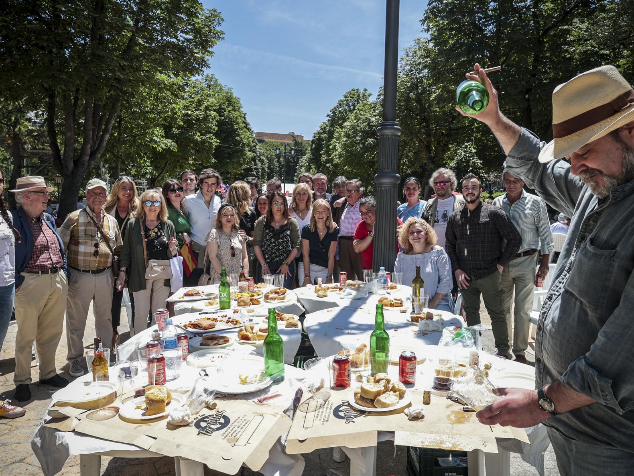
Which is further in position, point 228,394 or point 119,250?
point 119,250

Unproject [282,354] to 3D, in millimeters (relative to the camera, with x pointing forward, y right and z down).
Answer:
(2642, -221, 743)

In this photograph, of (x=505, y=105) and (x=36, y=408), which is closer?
(x=36, y=408)

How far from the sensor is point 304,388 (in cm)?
231

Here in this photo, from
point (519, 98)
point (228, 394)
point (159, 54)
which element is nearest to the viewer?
point (228, 394)

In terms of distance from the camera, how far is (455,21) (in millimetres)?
16797

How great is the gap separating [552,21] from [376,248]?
54.9 feet

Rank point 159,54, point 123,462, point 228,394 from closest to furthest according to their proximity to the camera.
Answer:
point 228,394 < point 123,462 < point 159,54

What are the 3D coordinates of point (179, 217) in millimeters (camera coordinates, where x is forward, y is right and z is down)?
(6184, -2051, -309)

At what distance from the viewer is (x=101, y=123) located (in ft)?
47.3

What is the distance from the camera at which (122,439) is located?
6.13ft

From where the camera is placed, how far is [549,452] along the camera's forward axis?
343 centimetres

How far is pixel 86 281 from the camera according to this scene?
16.4 ft

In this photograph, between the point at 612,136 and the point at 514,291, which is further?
the point at 514,291

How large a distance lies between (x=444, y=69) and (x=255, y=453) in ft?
60.9

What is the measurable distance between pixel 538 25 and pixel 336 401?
18.9 metres

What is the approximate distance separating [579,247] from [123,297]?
7888mm

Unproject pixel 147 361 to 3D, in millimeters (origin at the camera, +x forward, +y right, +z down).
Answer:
(2471, -1010, 737)

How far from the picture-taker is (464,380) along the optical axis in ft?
7.25

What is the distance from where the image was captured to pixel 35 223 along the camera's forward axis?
4361 millimetres

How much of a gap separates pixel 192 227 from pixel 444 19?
51.0ft

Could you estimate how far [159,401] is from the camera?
2.07m

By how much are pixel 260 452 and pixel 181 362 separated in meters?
1.01
